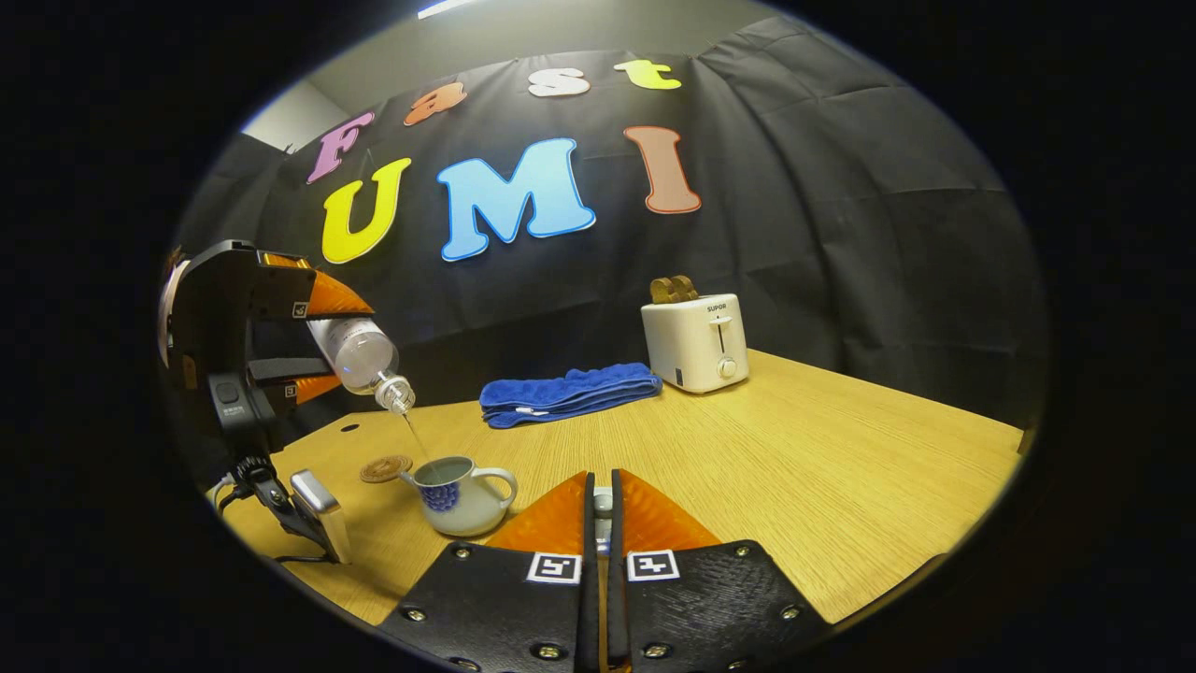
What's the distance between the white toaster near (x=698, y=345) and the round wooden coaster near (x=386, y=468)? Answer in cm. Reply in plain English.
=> The actual distance between the white toaster near (x=698, y=345) and the round wooden coaster near (x=386, y=468) is close to 52.1cm.
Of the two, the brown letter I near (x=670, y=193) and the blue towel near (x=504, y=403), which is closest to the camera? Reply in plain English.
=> The brown letter I near (x=670, y=193) and the blue towel near (x=504, y=403) differ in depth, and the closer of them is the blue towel.
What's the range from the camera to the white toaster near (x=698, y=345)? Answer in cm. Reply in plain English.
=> In this image, the depth of the white toaster near (x=698, y=345) is roughly 44.9cm.
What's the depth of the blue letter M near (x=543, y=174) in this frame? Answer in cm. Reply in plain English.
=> In camera coordinates, the blue letter M near (x=543, y=174) has a depth of 62.0cm.
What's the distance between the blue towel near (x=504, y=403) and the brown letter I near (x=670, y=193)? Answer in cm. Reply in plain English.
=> distance from the blue towel near (x=504, y=403) to the brown letter I near (x=670, y=193) is roughly 68.0cm
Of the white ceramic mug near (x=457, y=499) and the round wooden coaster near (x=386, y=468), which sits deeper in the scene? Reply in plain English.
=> For the white ceramic mug near (x=457, y=499) versus the round wooden coaster near (x=386, y=468), the deeper object is the round wooden coaster.
